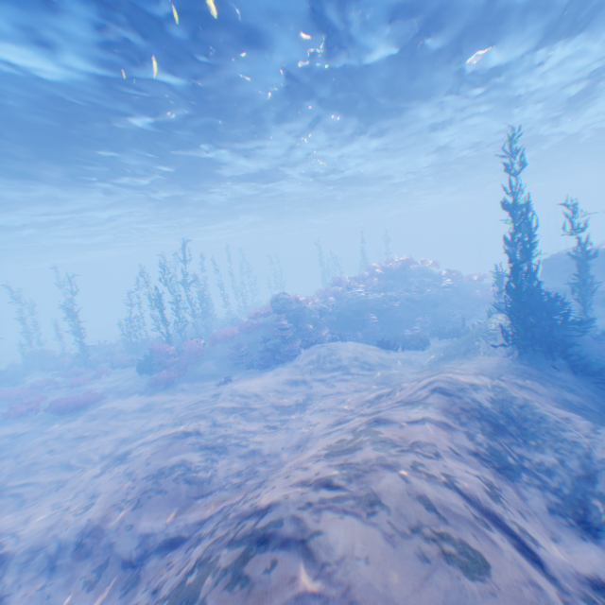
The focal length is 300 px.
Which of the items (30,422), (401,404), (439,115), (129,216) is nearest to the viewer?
(401,404)

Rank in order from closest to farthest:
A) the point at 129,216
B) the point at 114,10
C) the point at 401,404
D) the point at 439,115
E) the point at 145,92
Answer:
the point at 401,404
the point at 114,10
the point at 145,92
the point at 439,115
the point at 129,216

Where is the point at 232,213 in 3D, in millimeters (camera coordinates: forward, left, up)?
(37625, 8760, 11111)

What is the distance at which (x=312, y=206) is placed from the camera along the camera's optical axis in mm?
41844

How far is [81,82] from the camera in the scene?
1038 centimetres

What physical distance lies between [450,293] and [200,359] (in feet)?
56.1

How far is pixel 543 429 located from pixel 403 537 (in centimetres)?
450

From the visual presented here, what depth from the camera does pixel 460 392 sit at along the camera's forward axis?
19.7ft

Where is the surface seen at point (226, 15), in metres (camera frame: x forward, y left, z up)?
(8.59, 2.16, 8.14)

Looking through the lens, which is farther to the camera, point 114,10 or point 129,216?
point 129,216

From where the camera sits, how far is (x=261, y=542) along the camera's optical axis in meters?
2.68

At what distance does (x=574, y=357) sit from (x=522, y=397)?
4.84 meters

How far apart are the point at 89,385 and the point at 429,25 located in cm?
2443

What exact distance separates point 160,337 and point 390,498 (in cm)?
2470

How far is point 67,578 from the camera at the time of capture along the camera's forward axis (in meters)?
5.05

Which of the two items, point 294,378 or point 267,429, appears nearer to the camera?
point 267,429

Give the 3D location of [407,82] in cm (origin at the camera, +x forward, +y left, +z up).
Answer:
(1365, -476, 992)

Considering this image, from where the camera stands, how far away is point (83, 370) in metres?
21.3

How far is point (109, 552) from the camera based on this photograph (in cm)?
525

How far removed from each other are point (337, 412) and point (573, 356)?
7613 millimetres

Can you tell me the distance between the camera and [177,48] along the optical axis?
9523 mm

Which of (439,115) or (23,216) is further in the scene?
(23,216)

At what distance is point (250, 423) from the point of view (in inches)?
356
